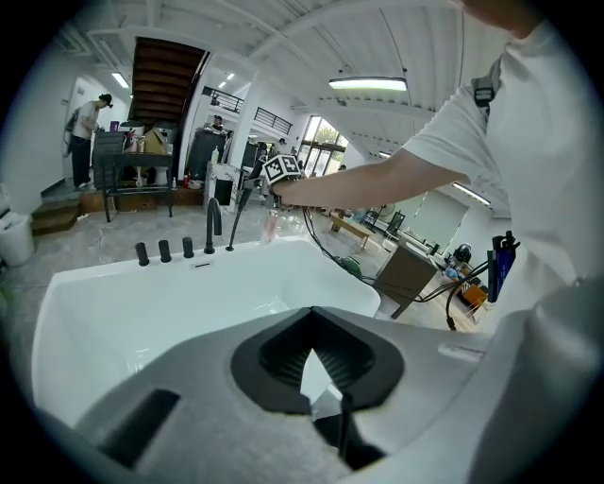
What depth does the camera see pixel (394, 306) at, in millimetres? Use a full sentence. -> The scene depth at pixel (394, 306) is 1611 mm.
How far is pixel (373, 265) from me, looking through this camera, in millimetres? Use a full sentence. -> Seen from the camera, pixel (373, 265) lies at a depth of 2616 mm.
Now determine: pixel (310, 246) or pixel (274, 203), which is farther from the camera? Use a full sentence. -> In this photo, of pixel (310, 246) and pixel (274, 203), the more distant one is pixel (310, 246).
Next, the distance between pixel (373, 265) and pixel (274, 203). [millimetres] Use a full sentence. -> Pixel (274, 203) lies at a distance from pixel (373, 265) of about 2669 mm.
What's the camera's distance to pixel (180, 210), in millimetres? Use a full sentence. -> The estimated depth of pixel (180, 210) from the camera is 1863 mm.
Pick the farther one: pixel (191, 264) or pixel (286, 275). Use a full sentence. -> Of the pair pixel (191, 264) and pixel (286, 275), the one farther out is pixel (286, 275).
